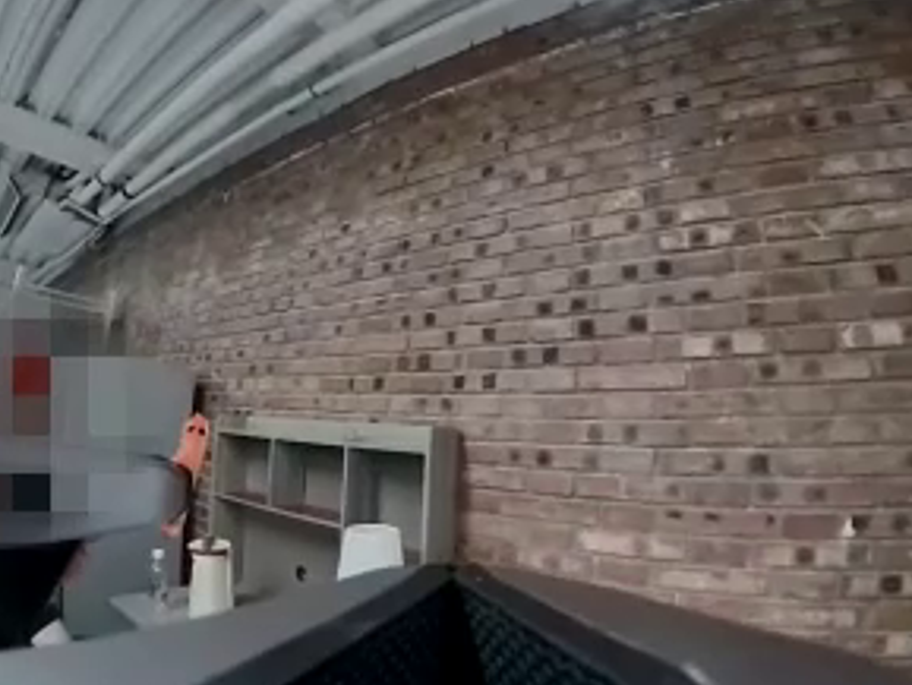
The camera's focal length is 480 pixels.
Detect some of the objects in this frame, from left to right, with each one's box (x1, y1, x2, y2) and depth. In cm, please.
- grey wooden shelf: [211, 417, 458, 593], 135.7 cm
- white cup: [338, 524, 404, 581], 90.6 cm

